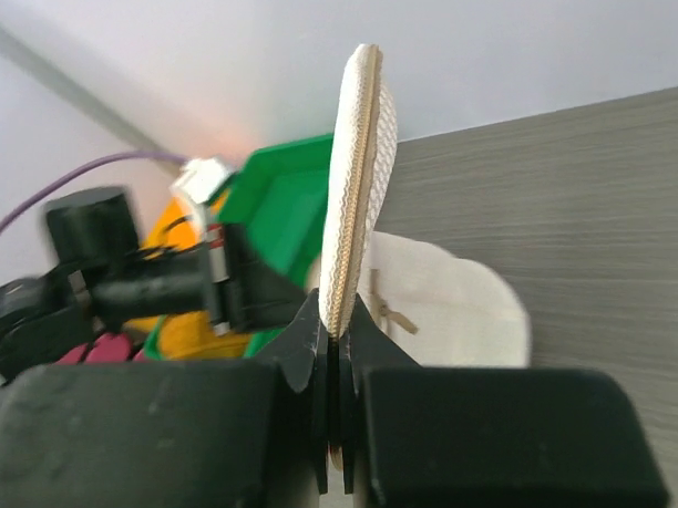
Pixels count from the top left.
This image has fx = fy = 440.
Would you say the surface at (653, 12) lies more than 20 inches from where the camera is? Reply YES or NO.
NO
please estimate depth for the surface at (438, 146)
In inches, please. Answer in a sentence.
The camera is 21.4 inches from the surface at (438, 146).
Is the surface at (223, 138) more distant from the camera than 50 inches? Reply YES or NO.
NO
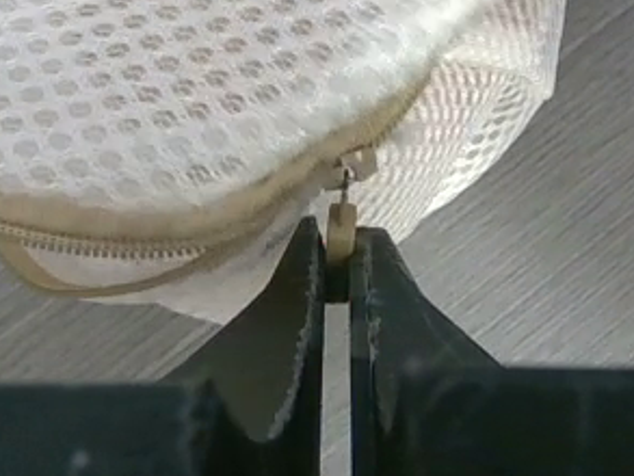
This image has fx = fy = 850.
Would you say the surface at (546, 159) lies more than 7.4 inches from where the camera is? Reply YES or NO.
YES
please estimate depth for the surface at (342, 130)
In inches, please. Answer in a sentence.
The camera is 5.0 inches from the surface at (342, 130).
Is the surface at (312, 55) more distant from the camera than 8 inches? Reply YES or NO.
NO
